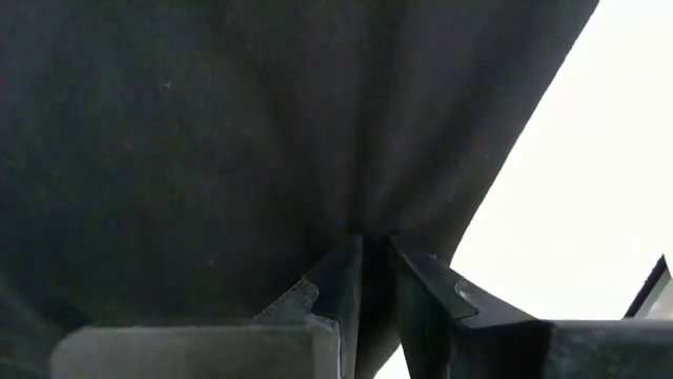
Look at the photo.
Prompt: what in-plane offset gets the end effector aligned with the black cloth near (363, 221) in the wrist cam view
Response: Left: 2 millimetres; up: 9 millimetres

